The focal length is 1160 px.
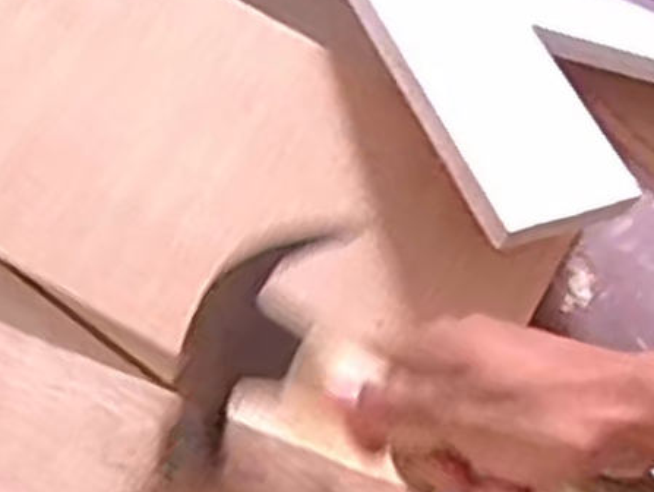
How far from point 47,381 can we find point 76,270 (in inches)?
4.08

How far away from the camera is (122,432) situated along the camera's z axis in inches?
20.29

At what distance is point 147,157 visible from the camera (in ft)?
2.069

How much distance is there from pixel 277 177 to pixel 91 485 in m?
0.203

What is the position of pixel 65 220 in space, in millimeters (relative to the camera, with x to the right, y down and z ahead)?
(-139, -14, 614)

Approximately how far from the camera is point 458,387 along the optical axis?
1.472 ft

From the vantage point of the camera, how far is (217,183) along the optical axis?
0.629 meters

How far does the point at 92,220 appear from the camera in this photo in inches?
24.30

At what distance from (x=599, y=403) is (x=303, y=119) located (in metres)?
0.262

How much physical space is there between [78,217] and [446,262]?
0.653 feet

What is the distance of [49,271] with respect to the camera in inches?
23.80

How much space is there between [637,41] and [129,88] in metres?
0.290

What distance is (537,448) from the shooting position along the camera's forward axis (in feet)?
1.442

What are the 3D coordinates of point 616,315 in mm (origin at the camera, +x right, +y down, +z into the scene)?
(157, 38, 631)

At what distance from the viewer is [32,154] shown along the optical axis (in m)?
0.620

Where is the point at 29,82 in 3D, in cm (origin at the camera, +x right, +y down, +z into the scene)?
(-16.1, -8.8, 62.9)

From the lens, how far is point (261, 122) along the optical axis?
0.636 m

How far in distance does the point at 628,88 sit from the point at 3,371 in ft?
1.351
